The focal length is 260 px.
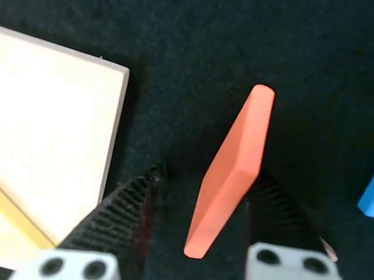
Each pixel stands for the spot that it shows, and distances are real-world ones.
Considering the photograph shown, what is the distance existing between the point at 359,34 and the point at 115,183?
115 mm

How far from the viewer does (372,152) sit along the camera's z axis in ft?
0.378

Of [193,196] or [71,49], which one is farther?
[193,196]

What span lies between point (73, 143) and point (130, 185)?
3.1 centimetres

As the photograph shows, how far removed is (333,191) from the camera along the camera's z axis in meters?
0.124

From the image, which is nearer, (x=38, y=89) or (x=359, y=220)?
(x=38, y=89)

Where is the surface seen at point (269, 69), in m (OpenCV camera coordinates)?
(0.033, -0.026, 0.101)

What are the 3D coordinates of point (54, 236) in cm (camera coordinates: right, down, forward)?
(-6.6, 5.1, 13.6)

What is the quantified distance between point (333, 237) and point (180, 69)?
11.5cm

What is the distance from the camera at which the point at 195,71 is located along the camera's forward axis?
4.02 inches

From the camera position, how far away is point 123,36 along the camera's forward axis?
97 mm

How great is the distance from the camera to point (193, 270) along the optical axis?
0.147 meters

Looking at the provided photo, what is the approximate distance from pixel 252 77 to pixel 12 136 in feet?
0.334

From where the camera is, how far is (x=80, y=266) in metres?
0.073

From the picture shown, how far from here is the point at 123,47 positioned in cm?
9.9

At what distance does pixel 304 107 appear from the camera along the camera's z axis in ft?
0.353

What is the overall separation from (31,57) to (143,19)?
44mm

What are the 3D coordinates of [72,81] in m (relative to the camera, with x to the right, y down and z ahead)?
(-0.042, -0.021, 0.102)

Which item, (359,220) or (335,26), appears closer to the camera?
(335,26)

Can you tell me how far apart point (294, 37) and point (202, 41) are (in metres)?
0.033

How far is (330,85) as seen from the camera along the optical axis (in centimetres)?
10.4
